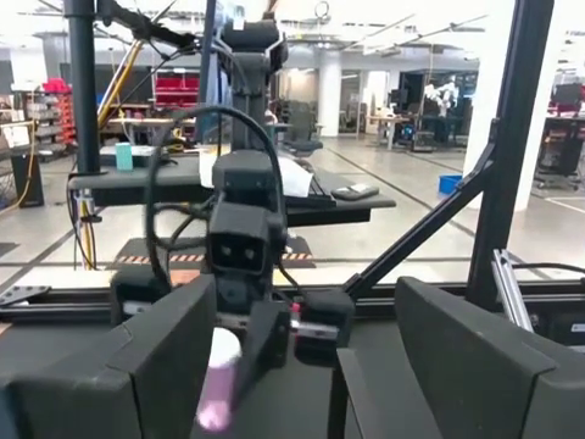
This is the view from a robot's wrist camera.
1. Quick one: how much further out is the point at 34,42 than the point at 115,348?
~4.02 m.
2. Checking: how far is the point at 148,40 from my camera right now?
~0.94 m.
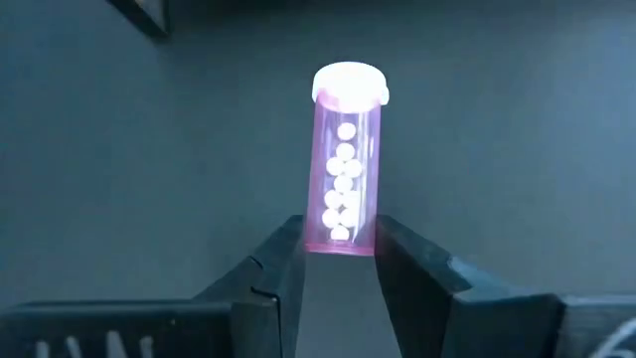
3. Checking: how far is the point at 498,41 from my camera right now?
~0.17 m.
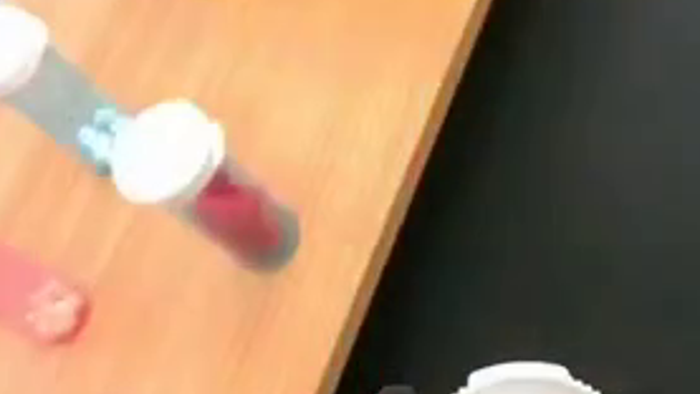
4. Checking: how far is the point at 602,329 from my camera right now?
~0.26 m.
